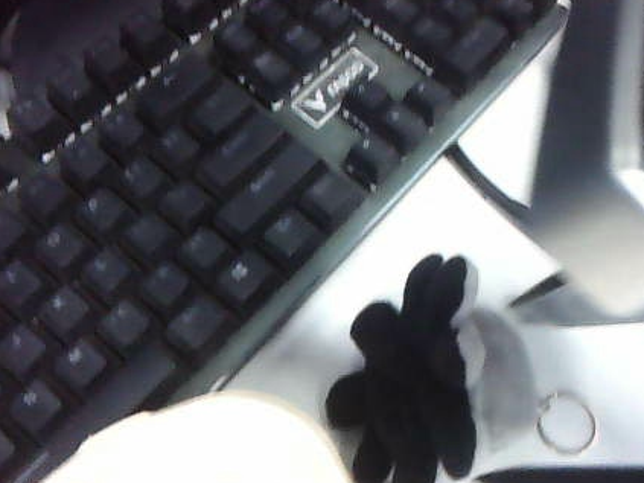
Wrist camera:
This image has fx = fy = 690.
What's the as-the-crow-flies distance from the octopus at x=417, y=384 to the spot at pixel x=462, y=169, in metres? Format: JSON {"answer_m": 0.125}
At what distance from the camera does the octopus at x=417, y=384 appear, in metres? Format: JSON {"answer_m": 0.237}
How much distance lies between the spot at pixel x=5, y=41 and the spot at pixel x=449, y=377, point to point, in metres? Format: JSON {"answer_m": 0.269}
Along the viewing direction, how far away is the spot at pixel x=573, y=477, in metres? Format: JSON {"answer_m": 0.164}
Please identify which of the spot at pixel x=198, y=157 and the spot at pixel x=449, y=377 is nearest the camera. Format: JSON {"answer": "spot at pixel x=449, y=377"}
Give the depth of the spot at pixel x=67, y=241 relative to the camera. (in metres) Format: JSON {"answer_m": 0.267}
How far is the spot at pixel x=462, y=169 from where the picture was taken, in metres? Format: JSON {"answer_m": 0.324}
